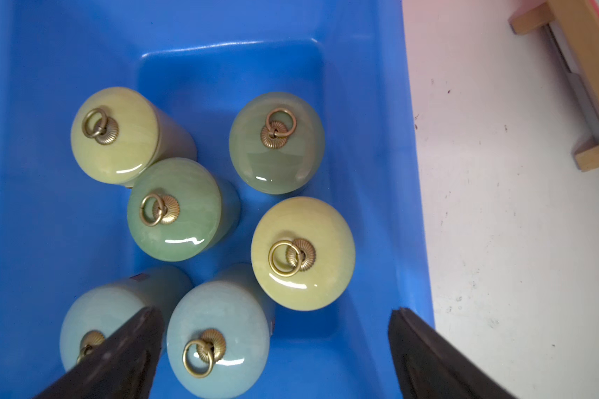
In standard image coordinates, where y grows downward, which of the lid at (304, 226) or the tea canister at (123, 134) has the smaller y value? the tea canister
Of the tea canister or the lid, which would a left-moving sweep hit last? the tea canister
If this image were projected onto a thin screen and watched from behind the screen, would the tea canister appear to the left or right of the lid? right
